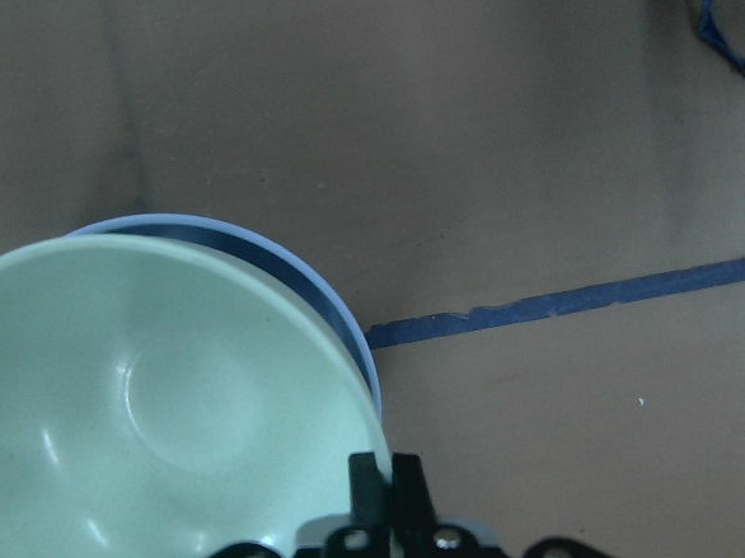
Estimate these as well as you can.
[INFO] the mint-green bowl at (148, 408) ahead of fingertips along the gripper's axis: 1.8 inches.
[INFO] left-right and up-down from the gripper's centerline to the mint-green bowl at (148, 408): Left: 3.1 inches / up: 0.4 inches.
